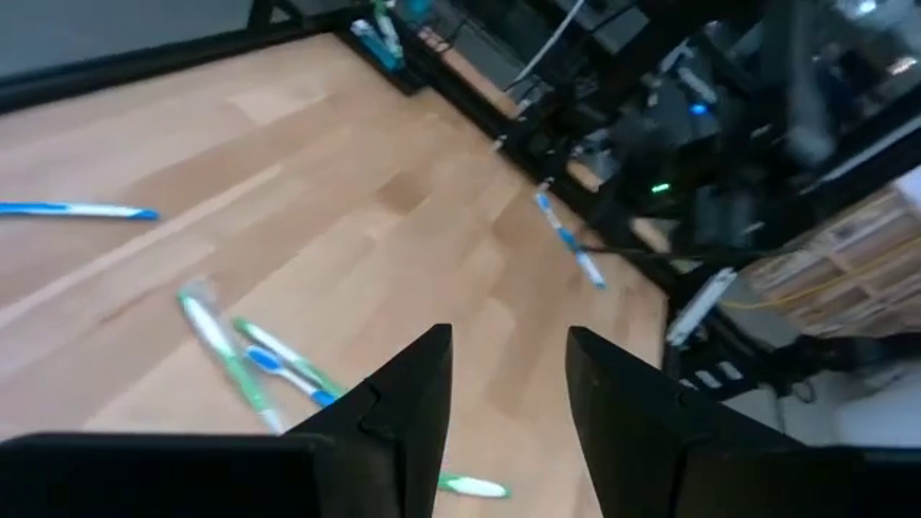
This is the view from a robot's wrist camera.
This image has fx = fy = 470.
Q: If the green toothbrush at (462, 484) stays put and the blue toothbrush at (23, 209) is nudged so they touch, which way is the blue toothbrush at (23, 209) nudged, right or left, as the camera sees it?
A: right
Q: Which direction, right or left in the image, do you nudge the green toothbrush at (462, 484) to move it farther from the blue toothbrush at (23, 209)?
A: right
